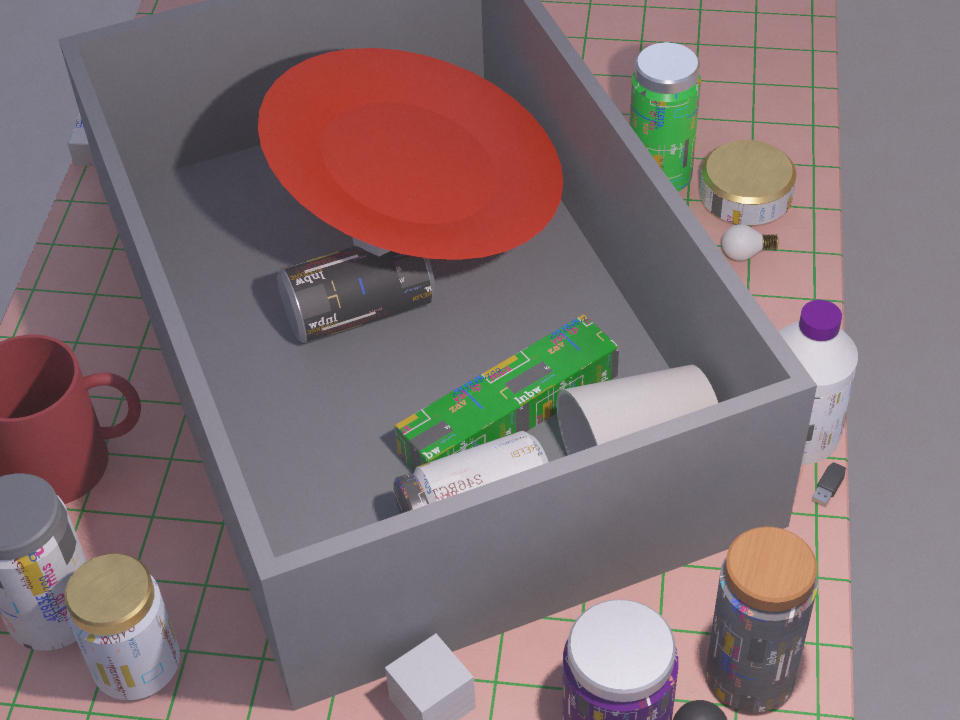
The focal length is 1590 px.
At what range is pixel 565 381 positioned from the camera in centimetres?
127.3

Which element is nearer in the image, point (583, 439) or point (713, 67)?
point (583, 439)

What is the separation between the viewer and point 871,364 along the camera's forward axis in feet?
7.909

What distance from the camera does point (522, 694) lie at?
1133 millimetres

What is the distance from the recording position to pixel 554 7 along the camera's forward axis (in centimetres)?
165.3

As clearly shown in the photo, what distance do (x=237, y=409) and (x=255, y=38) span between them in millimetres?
353

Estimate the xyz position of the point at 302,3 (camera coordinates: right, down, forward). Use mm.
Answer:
(-160, -320, 1425)

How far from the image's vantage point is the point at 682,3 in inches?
64.98

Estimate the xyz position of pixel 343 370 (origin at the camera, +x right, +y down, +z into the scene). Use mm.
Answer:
(-115, 9, 1333)

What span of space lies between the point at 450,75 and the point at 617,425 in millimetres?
407

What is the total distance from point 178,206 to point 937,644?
1.198 m

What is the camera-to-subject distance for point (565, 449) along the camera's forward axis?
1.271 metres

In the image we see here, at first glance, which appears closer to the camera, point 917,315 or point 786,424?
point 786,424

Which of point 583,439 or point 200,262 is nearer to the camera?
point 583,439

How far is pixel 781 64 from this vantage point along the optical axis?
5.187 feet

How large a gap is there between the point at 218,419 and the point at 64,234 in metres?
0.447

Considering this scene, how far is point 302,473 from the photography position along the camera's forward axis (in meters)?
1.264
